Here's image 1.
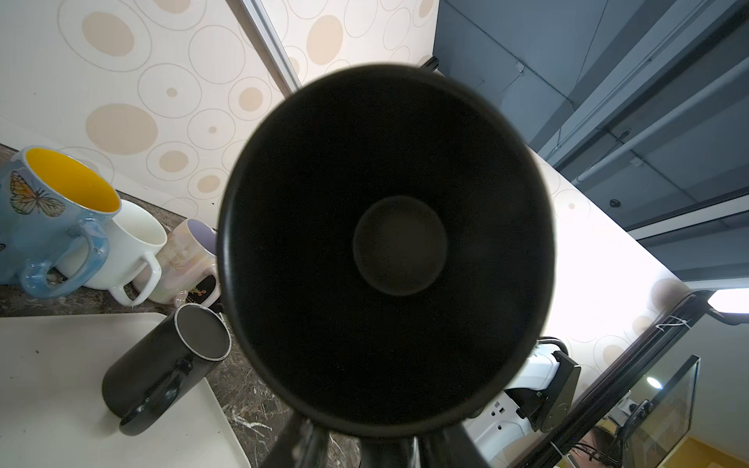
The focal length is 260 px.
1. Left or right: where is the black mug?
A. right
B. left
B
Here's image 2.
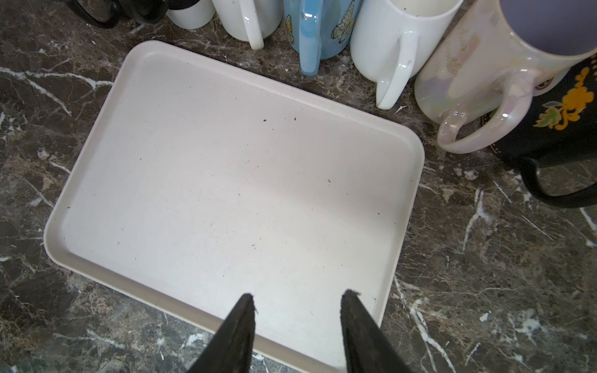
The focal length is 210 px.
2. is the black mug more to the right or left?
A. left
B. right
A
